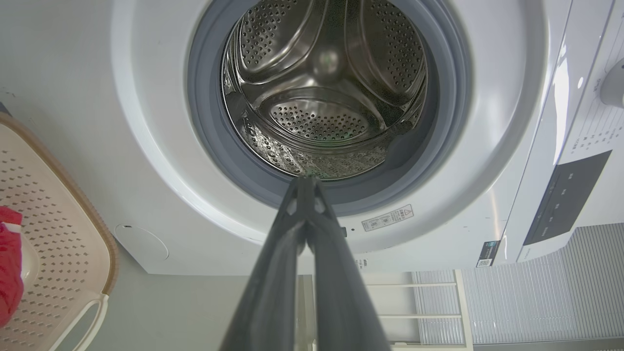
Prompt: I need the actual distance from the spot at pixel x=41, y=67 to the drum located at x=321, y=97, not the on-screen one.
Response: 54.5 cm

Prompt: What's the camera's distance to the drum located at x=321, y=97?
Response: 67.8 cm

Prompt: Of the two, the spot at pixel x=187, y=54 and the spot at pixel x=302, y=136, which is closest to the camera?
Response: The spot at pixel x=187, y=54

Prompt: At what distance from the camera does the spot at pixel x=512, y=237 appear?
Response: 36.4 cm

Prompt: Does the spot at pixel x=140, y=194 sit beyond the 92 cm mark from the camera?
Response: No

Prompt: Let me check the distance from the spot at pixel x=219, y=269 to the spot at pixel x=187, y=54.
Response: 40.1 cm

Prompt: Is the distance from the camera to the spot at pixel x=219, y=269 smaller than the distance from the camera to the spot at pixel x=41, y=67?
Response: No

